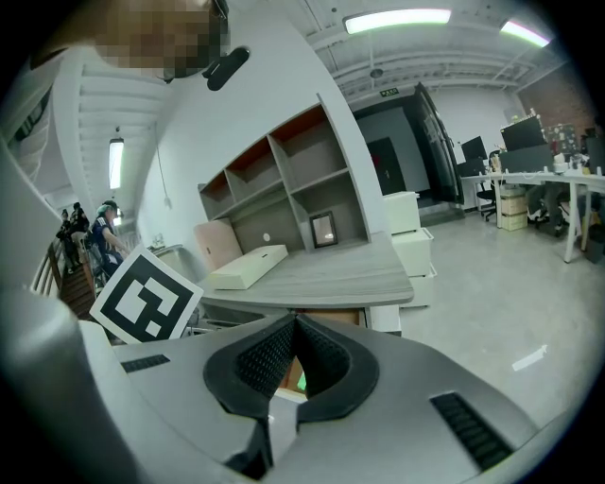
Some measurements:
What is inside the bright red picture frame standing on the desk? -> The frame on the desk is dark rather than bright red, and what it holds isn't clear.
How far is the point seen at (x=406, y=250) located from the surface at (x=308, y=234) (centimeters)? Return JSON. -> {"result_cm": 64.6}
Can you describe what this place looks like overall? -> It looks like a bright, open office with white walls, a pale shiny floor and long ceiling lights. A wooden-toned desk with built-in shelves stands against the wall in the middle, with work desks and monitors off to the right. Some people are visible on the left, and the gripper fills the bottom of the view.
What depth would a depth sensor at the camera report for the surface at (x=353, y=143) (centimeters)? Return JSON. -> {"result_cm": 50.7}
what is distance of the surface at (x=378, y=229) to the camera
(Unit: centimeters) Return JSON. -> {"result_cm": 57.8}
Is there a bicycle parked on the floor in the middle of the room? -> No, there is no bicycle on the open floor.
